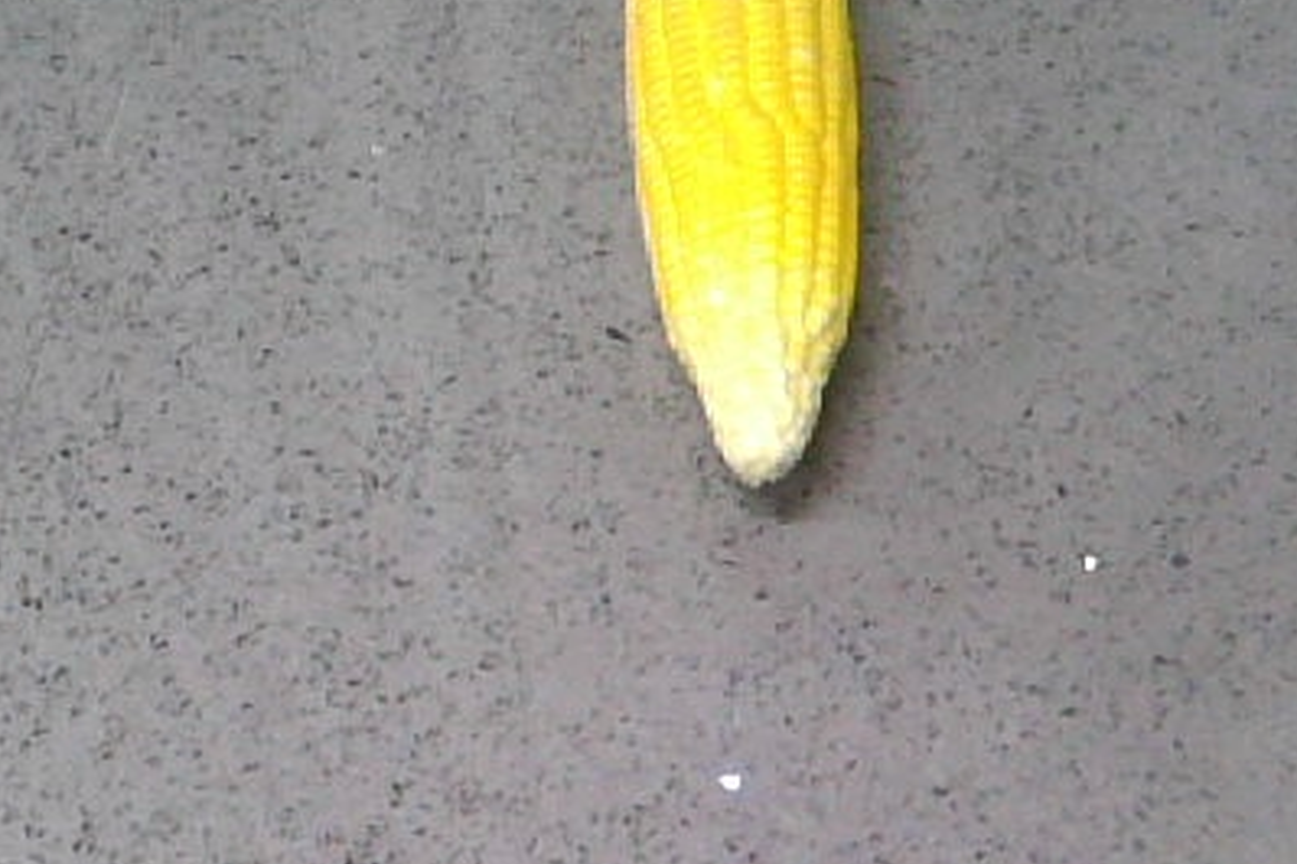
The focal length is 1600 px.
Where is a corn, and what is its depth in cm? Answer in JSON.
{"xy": [734, 8], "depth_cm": 33.8}
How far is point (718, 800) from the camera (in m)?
0.289
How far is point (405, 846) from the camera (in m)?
0.284
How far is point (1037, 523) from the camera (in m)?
0.323
